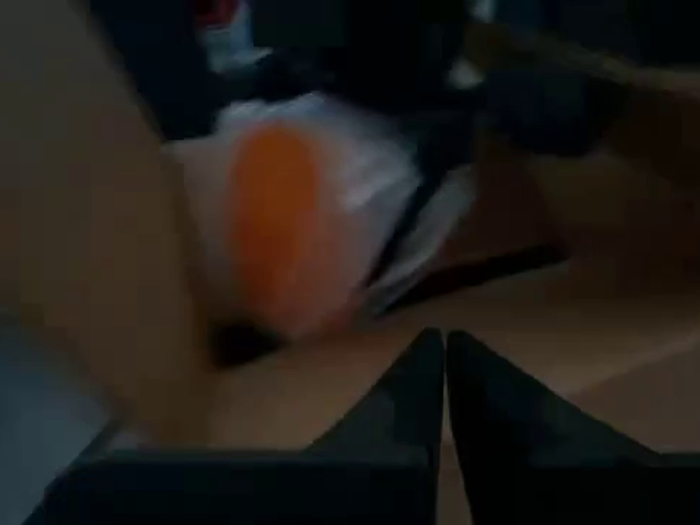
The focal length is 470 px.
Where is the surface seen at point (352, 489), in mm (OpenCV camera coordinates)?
(0, 17, 34)

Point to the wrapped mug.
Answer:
[292, 219]

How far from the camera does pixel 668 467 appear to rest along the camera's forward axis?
0.031 m

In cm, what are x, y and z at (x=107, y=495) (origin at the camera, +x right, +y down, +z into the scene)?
(-1.8, 1.7, 3.7)

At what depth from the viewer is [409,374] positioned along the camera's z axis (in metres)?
0.079

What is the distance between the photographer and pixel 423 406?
0.221 feet

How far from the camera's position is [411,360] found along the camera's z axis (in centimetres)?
8.5

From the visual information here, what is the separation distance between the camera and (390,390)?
0.240 ft

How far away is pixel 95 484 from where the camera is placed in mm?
36

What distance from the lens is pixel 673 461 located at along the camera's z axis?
3.2cm

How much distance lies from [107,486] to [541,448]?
46 mm

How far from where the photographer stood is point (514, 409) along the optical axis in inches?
2.57
